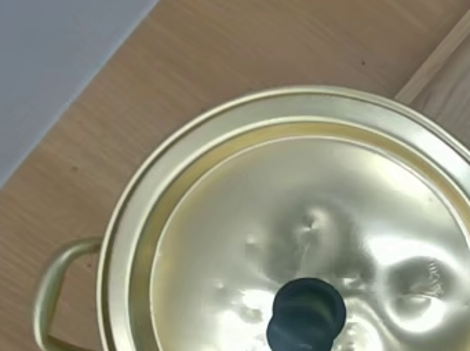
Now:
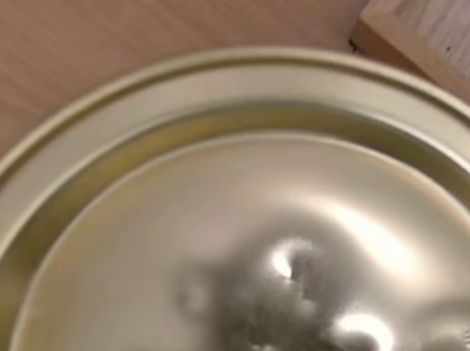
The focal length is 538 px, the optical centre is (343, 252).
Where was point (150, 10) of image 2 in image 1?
hidden
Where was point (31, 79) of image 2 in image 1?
hidden
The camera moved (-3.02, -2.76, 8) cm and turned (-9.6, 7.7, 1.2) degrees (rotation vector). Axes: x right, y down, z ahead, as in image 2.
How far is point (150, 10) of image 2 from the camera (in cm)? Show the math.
In image 1: hidden, so can't triangulate
Depth by eye ≈ 19.0 cm
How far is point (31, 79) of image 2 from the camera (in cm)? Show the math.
In image 1: hidden, so can't triangulate
Depth by eye ≈ 18.8 cm
